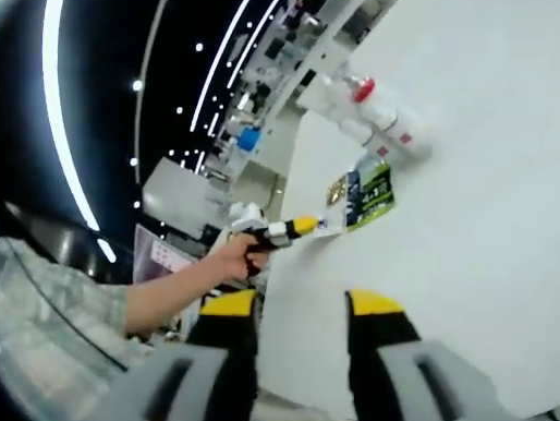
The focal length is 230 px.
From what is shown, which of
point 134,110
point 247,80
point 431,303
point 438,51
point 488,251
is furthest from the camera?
point 247,80

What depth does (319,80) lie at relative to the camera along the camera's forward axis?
0.886ft

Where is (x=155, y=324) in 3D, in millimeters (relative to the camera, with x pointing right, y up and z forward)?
(-246, -224, 356)

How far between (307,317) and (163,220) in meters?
5.029

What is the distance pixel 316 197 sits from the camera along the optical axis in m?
0.576

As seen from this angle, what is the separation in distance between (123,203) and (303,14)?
523.1 cm

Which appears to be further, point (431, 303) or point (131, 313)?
point (131, 313)

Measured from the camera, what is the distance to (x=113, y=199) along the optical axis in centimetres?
347.6

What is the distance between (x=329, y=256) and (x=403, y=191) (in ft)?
0.604

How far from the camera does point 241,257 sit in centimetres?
45.4

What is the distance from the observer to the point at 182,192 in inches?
175.64

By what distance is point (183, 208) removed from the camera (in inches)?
171.87

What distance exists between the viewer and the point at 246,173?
3.908m

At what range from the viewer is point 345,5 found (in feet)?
6.478

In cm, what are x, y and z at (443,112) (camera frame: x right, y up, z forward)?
(24.3, 14.2, 25.3)

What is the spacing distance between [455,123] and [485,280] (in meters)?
0.214

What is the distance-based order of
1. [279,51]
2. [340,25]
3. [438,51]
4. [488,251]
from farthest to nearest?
[279,51] > [340,25] > [438,51] > [488,251]

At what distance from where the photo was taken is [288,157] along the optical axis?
9.770 ft

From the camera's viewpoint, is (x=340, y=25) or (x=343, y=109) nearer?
(x=343, y=109)

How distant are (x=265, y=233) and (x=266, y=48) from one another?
5.704 meters

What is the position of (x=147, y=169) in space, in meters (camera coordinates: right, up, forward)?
(-2.970, 0.834, 4.418)

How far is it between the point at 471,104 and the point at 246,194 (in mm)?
3790

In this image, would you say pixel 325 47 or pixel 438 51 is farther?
pixel 325 47
